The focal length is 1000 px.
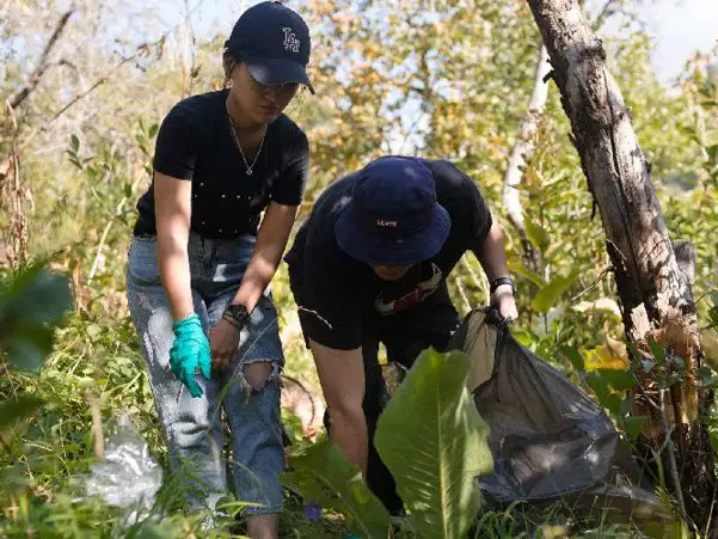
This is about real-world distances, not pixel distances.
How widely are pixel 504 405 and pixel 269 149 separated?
1052 mm

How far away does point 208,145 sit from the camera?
9.53ft

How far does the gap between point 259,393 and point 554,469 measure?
0.91 metres

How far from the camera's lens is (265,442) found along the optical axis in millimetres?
3038

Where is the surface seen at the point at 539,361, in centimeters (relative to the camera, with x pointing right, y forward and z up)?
(54, 298, -27)

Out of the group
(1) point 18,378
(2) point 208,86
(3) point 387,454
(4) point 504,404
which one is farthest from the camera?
(2) point 208,86

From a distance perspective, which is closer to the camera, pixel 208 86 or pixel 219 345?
pixel 219 345

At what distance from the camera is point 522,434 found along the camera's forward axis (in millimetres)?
2975

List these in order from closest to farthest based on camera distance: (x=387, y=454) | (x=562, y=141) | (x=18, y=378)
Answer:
1. (x=387, y=454)
2. (x=18, y=378)
3. (x=562, y=141)

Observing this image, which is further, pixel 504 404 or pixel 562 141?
pixel 562 141

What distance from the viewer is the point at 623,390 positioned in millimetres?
2628

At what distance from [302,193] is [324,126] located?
319 inches

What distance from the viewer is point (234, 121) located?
2948mm

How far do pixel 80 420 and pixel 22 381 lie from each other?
29 centimetres

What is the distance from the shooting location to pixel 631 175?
2.88m

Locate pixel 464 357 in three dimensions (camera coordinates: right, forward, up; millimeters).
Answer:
(209, 1991, -176)

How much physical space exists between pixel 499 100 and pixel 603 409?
856 centimetres

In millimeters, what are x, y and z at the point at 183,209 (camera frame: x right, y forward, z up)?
(-501, 2851, 170)

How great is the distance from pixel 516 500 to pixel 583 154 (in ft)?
3.33

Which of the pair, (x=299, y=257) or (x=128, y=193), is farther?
(x=128, y=193)

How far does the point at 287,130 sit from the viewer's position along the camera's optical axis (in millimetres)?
3077

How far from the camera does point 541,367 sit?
2961mm

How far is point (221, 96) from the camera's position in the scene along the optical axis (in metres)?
2.98
